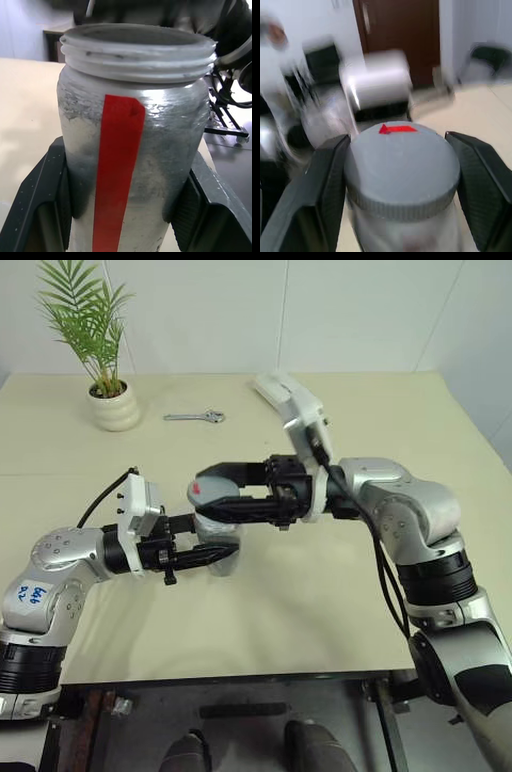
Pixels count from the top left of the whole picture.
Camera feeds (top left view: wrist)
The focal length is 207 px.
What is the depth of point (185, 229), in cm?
6.7
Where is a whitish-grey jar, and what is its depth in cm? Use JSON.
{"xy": [145, 132], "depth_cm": 5.4}
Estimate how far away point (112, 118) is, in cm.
5.4
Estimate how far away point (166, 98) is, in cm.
5.4
